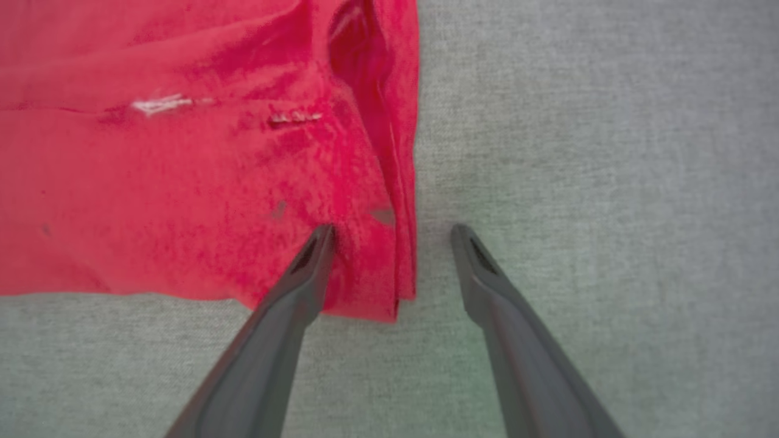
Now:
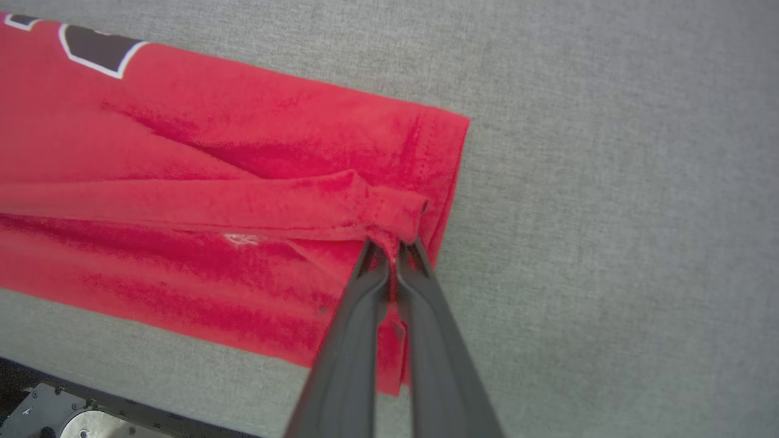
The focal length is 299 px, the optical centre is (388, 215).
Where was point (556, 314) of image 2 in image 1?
[647, 372]
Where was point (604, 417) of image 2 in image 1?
out of view
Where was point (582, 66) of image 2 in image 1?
[607, 43]
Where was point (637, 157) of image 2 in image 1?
[704, 146]
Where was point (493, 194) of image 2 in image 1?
[536, 247]
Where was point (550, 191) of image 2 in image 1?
[607, 222]
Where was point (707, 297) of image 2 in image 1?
out of view
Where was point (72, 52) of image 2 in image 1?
out of view
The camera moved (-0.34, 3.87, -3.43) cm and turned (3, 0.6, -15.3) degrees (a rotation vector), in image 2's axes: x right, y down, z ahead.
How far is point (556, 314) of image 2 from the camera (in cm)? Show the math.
Same point in image 1: (647, 372)
Lens distortion: too large to triangulate
Depth by eye ≈ 13.4 cm
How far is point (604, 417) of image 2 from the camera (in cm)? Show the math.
Same point in image 1: out of view, so can't triangulate
Depth by eye ≈ 13.2 cm
